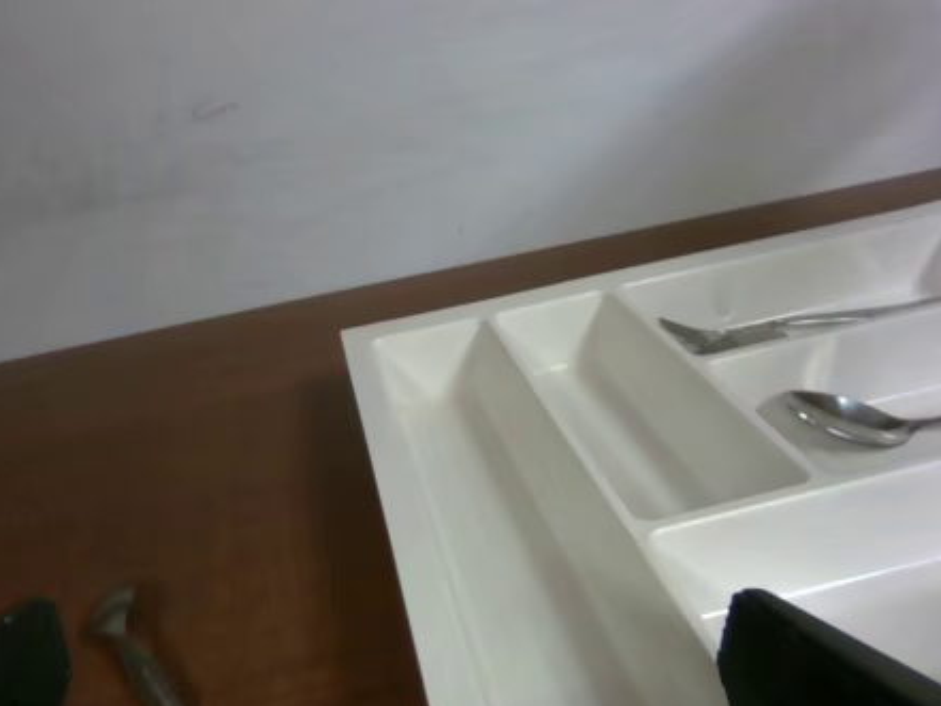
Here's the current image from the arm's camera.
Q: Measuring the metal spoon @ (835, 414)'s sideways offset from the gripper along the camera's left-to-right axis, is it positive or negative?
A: positive
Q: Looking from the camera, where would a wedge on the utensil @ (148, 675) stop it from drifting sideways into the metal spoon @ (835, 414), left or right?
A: right
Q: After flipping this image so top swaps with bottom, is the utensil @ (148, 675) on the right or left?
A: left
